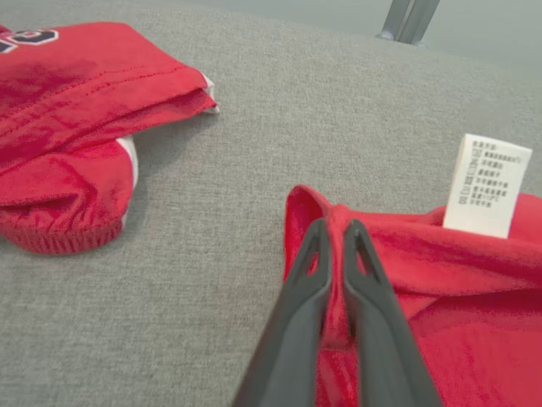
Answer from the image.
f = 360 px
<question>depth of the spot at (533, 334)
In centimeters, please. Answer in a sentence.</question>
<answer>Looking through the camera, the spot at (533, 334) is about 15.2 cm away.</answer>
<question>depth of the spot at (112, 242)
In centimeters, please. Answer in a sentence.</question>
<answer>Looking through the camera, the spot at (112, 242) is about 16.7 cm away.</answer>
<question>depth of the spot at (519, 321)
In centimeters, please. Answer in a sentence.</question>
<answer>Looking through the camera, the spot at (519, 321) is about 15.4 cm away.</answer>
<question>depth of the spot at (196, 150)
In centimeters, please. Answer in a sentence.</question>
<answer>Looking through the camera, the spot at (196, 150) is about 20.3 cm away.</answer>
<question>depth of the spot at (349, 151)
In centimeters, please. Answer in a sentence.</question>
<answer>Looking through the camera, the spot at (349, 151) is about 21.6 cm away.</answer>
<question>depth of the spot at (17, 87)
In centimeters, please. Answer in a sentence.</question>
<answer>Looking through the camera, the spot at (17, 87) is about 14.1 cm away.</answer>
